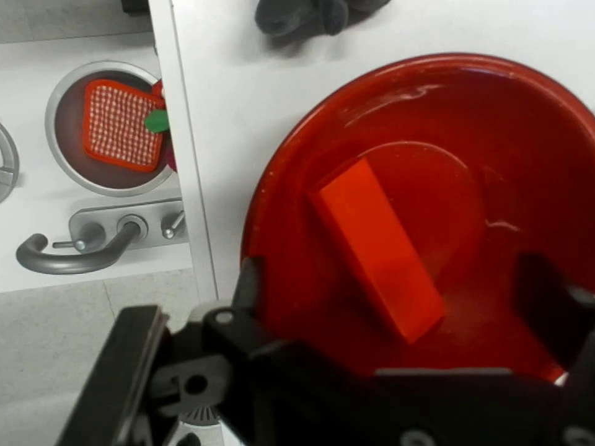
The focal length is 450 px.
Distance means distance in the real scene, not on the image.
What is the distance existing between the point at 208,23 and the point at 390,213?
0.374ft

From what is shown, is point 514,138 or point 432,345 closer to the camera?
point 514,138

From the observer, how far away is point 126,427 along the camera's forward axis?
0.266ft

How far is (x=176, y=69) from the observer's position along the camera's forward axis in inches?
7.84

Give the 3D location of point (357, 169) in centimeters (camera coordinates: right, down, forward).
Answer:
(2.6, -2.3, 19.3)

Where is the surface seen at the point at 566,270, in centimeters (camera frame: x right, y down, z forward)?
(11.6, 2.0, 19.3)

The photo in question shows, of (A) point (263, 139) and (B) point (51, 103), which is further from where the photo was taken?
(B) point (51, 103)

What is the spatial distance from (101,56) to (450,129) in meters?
0.486

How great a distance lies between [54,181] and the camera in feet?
1.896

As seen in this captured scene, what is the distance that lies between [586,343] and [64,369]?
1266 millimetres

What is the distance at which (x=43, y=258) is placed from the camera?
0.447 m

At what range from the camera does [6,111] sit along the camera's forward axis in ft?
1.801

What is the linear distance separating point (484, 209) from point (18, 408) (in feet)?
4.290

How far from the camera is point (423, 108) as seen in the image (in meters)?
0.187

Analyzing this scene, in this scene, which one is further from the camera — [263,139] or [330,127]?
[263,139]

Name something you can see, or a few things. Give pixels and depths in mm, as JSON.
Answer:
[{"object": "sink", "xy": [56, 118], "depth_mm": 557}, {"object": "red bowl", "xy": [453, 60], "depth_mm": 159}, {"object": "faucet", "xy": [69, 261], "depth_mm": 446}, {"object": "orange-red block", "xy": [381, 251], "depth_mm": 199}]

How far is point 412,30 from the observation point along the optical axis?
20.5 cm

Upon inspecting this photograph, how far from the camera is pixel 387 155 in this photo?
20.9 cm
